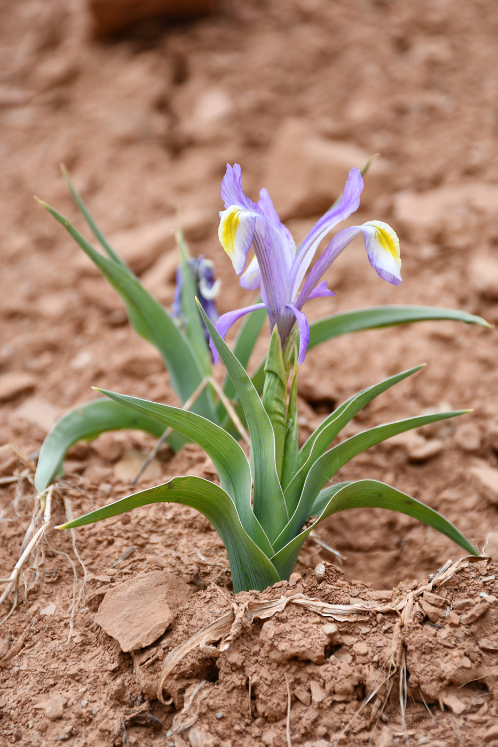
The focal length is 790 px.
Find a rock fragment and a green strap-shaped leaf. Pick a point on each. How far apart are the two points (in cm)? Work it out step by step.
Rock fragment: at (142, 609), depth ≈ 26.1 cm
Green strap-shaped leaf: at (259, 443), depth ≈ 26.1 cm
Difference across the image ≈ 6.7 cm
Depth difference = 26.1 - 26.1 = 0.0 cm
Distance = √(difference across the image² + depth difference²) = √(6.7² + 0.0²) = 6.7 cm
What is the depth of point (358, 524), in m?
0.331
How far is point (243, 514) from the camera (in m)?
0.260
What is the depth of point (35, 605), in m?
0.275
